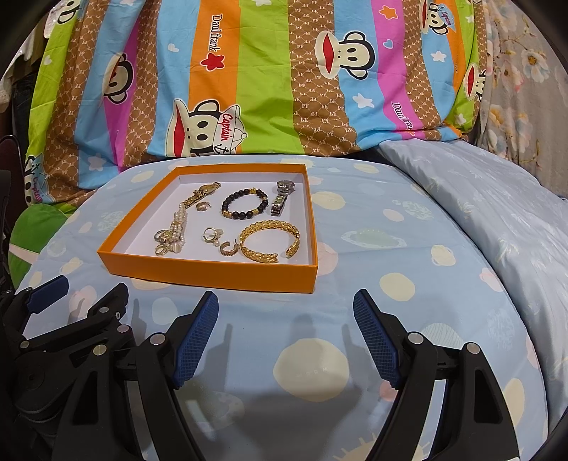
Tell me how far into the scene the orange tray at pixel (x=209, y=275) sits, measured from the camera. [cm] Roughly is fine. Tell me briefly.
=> Along the camera's viewing axis, the orange tray at pixel (x=209, y=275) is 16 cm out.
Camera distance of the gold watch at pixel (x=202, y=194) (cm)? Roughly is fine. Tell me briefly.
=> The camera is separated from the gold watch at pixel (x=202, y=194) by 29 cm.
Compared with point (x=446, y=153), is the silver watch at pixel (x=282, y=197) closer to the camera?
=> yes
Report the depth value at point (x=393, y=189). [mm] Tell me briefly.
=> From the lens, point (x=393, y=189) is about 330 mm away.
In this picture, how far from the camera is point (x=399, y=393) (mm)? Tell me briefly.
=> Point (x=399, y=393) lies at roughly 47 mm from the camera.
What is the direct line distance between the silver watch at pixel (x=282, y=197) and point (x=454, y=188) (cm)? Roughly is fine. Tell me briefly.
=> The distance from the silver watch at pixel (x=282, y=197) to point (x=454, y=188) is 29 cm.
